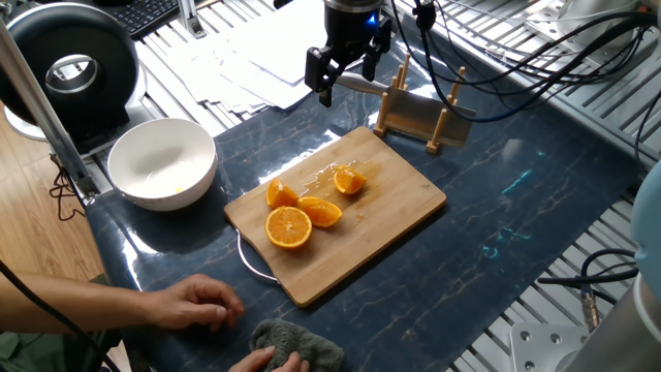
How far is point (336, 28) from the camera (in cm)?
63.2
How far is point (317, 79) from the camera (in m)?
0.664
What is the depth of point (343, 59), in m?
0.669
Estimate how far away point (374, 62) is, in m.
0.738
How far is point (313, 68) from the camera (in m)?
0.659
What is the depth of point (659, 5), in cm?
35.9
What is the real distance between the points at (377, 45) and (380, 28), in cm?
3.8
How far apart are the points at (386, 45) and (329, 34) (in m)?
0.117
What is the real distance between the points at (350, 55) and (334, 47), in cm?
2.9
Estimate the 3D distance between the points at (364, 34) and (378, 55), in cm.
9.8
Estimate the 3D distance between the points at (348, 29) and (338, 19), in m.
0.019
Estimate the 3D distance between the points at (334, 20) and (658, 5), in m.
0.368
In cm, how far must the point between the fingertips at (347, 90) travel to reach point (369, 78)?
4.3
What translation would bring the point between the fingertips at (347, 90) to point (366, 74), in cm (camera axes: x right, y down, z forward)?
3.0, -2.8, 1.5
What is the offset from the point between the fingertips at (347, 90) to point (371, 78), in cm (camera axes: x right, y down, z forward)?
3.8, -2.1, 0.8
